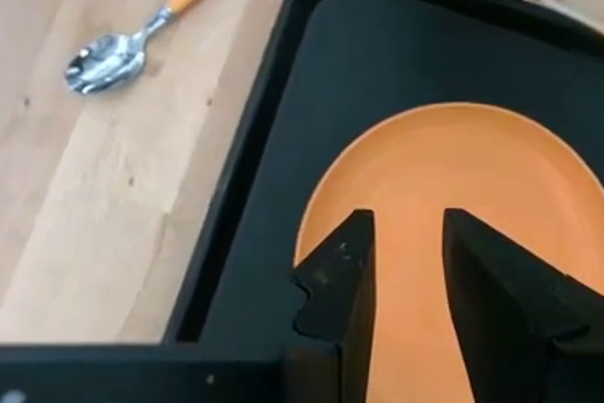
What lateral offset separates the spoon from the gripper's fingertips?
Answer: Best guess: 21.0 centimeters to the left.
Robot self-check: advance 50 centimeters in gripper direction; still short of the tray at (389, 45)?
Answer: Nope
How far ahead along the tool axis is the spoon from the TCP?
Answer: 29.0 centimeters ahead.
